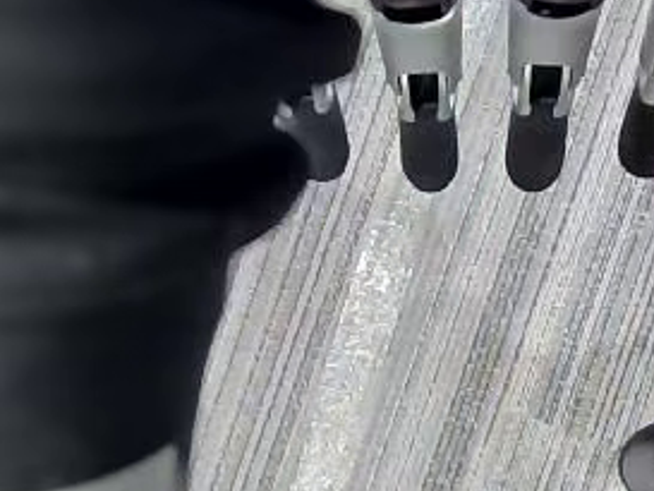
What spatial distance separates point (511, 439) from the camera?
58.8 centimetres

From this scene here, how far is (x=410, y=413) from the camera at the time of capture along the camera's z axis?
621mm

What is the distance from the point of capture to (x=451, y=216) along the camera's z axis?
2.134 ft

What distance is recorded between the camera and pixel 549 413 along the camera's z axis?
0.584 meters

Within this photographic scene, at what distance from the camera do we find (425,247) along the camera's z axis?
2.139 feet

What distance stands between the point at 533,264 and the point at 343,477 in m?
0.251

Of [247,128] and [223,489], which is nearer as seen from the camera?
[247,128]

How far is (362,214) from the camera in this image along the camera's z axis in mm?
679

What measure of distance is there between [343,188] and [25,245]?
641mm

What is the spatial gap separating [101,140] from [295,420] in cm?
62.3

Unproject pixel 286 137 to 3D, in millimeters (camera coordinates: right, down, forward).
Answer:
(-3, -10, 66)

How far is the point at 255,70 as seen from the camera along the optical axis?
5.9 centimetres

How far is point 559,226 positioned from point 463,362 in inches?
5.74

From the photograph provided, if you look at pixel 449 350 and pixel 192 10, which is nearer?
pixel 192 10

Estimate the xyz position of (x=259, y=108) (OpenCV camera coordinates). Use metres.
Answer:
(-0.005, -0.011, 0.061)

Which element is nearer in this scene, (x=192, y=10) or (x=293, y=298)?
(x=192, y=10)

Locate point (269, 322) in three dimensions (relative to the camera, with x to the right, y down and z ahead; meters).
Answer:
(-0.053, 0.073, 0.686)

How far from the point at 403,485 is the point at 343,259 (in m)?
0.210

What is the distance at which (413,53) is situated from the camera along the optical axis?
149 millimetres

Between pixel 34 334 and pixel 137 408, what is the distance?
1.1 cm

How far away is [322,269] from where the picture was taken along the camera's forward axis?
680mm
